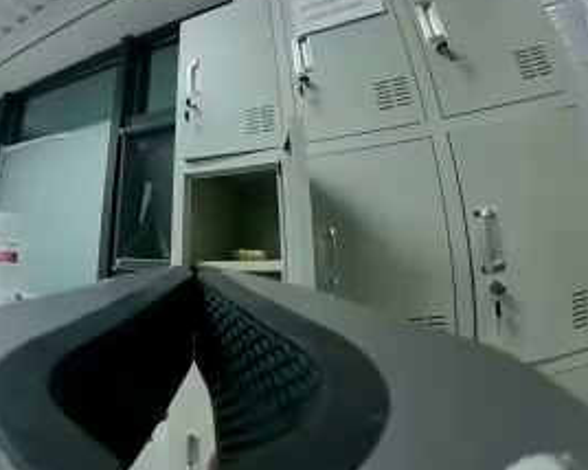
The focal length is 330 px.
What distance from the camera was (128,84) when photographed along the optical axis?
1753 mm

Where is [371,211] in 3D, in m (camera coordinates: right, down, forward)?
(0.147, -0.040, 0.650)

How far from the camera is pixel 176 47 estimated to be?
1.81 metres

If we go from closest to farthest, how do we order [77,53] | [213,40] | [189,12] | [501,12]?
[501,12], [213,40], [189,12], [77,53]

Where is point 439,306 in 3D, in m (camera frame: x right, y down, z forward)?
(0.256, 0.132, 0.617)

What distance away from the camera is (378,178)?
64.7 cm

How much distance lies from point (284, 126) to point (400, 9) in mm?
372

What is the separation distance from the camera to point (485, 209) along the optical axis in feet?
1.95

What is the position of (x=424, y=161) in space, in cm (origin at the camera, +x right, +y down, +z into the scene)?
(24.8, -12.5, 62.4)

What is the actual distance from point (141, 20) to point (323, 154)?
179.3cm

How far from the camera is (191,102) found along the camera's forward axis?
754mm

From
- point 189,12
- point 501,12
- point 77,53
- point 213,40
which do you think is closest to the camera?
point 501,12

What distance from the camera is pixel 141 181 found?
183.9 centimetres

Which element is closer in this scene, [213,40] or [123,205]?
[213,40]

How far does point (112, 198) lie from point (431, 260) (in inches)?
64.70

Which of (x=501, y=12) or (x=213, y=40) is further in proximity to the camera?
(x=213, y=40)

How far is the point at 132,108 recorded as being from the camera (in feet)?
5.91

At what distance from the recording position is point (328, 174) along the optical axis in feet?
2.21

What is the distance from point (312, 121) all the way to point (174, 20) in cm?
166.6

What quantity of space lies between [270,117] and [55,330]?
70.3 cm

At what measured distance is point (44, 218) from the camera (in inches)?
77.91

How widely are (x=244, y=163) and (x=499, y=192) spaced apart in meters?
0.51
